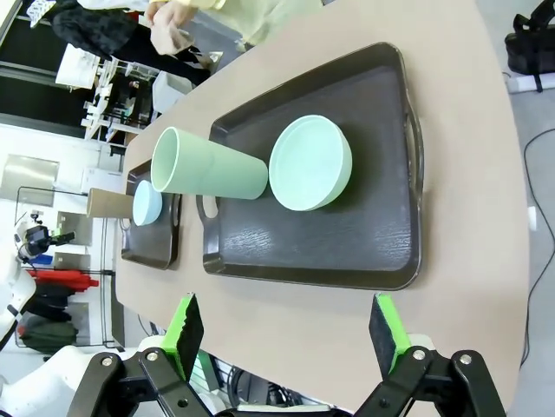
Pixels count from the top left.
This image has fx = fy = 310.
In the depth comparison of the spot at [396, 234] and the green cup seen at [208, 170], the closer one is the spot at [396, 234].
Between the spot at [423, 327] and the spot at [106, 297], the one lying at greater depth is the spot at [106, 297].
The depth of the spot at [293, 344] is 42cm.
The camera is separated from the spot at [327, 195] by 33cm.
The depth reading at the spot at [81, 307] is 357cm.
